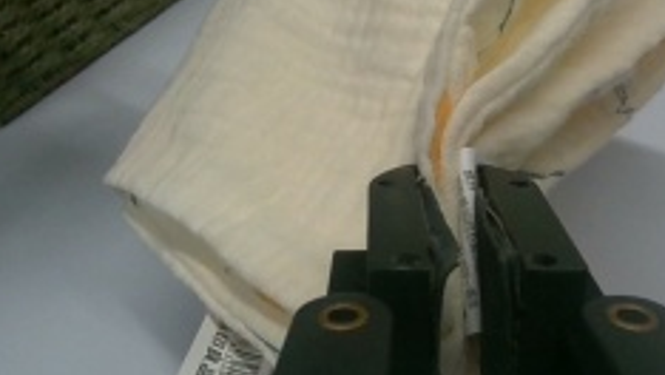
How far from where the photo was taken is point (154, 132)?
0.178 metres

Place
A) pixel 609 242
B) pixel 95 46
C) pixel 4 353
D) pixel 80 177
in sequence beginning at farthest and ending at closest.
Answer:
pixel 95 46 > pixel 80 177 > pixel 4 353 > pixel 609 242

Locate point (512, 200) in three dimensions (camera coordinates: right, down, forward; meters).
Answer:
(0.026, 0.002, 0.088)

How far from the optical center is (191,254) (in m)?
0.153

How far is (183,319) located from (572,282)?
17.7 cm

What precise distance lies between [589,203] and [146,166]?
0.138 meters

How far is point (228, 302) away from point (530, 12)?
0.088 metres

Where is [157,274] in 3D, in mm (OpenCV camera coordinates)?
(-65, 33, 242)

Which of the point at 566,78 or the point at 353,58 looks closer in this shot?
the point at 566,78

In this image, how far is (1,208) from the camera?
30.1 centimetres

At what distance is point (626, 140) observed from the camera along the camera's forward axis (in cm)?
20.9

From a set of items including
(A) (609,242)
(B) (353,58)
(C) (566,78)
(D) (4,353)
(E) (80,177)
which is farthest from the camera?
(E) (80,177)

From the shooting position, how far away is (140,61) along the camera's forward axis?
347mm

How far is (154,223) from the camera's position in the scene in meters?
0.166

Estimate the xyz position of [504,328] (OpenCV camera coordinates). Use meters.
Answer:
(0.021, 0.017, 0.075)

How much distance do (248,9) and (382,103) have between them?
2.71 inches

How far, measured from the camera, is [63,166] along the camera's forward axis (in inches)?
12.08

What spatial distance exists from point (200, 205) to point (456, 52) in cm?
6.8

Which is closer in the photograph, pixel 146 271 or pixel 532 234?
pixel 532 234

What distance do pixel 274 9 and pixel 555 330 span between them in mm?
134

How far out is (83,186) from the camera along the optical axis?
11.50 inches

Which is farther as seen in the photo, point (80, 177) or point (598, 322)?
point (80, 177)

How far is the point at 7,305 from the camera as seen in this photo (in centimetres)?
25.9
